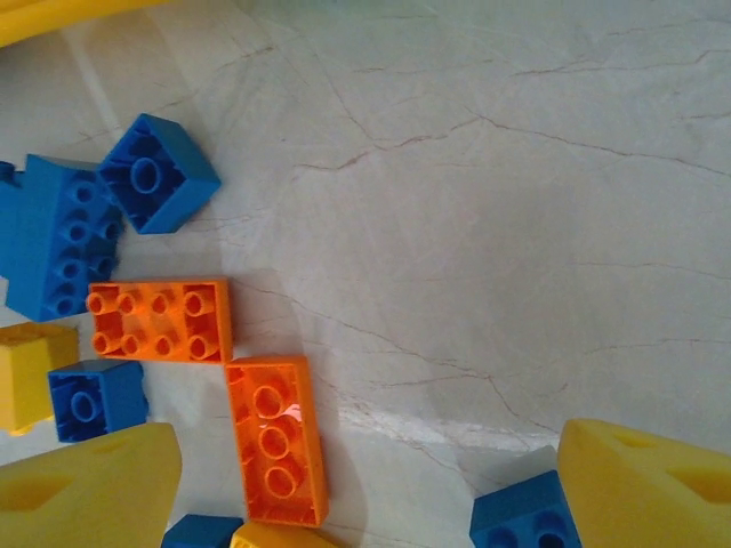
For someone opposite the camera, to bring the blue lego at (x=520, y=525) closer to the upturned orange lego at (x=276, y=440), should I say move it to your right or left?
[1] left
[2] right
2
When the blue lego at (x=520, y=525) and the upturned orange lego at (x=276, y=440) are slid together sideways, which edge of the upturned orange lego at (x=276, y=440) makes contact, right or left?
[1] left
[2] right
2
